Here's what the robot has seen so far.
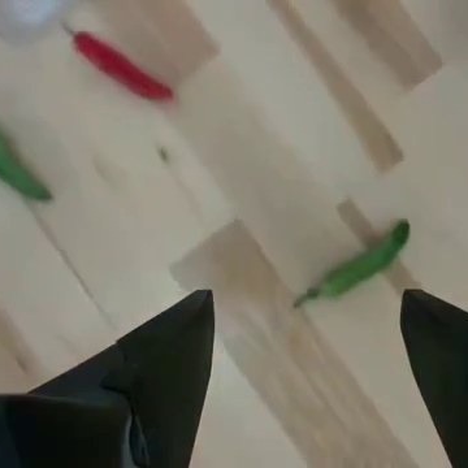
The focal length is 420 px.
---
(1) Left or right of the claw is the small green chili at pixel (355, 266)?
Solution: Easy: right.
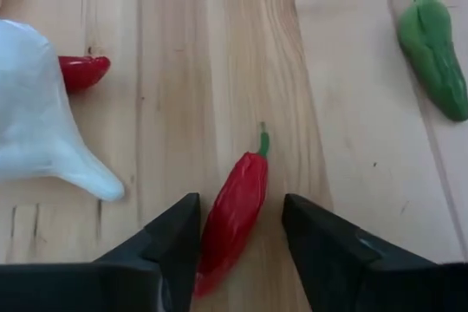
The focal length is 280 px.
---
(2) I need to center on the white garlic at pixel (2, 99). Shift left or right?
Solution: I'm going with left.
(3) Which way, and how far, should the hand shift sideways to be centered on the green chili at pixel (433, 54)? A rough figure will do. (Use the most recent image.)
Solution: Just about 8 cm to the right.
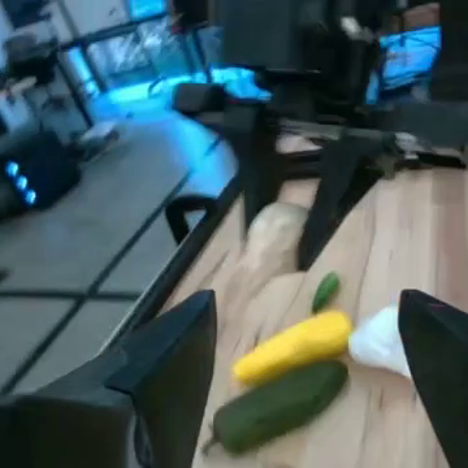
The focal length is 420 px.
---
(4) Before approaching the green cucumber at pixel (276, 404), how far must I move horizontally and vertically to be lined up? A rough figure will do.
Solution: The offset is 0 cm to the left and 19 cm down.
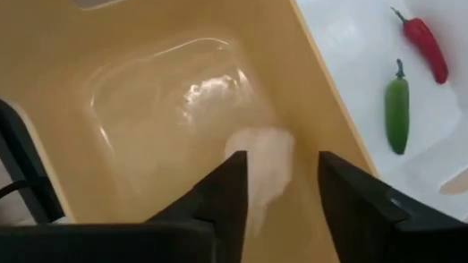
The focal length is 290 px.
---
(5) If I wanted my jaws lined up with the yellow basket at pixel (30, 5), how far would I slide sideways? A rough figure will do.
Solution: It comes to 11 cm to the left.
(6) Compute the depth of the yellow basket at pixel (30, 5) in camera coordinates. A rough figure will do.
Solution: Depth: 13 cm.
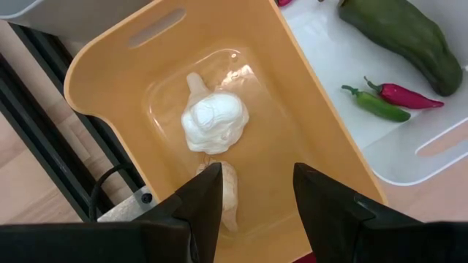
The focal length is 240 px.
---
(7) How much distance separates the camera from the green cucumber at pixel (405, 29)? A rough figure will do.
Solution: It's 18 cm away.
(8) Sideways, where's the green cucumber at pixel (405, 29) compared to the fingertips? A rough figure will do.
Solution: From here, 12 cm to the right.
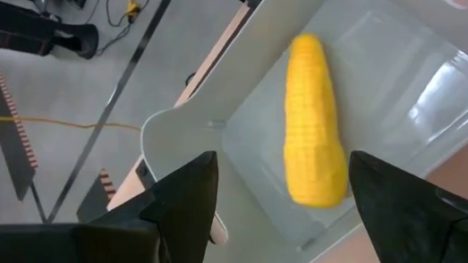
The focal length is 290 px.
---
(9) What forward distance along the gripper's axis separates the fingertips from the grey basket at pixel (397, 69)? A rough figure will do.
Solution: Around 10 cm forward.
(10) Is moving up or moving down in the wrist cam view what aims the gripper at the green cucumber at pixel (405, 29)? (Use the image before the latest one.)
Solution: Up, in its own frame.
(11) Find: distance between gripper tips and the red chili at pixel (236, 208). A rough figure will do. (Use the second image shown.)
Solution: Roughly 1 cm.
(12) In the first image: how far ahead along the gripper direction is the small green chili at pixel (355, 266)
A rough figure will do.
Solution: Looks like 10 cm.
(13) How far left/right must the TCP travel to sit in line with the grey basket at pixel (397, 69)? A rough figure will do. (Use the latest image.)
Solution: That's 8 cm to the right.
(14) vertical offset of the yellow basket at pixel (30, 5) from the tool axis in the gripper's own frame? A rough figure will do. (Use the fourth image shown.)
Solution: 6 cm up.
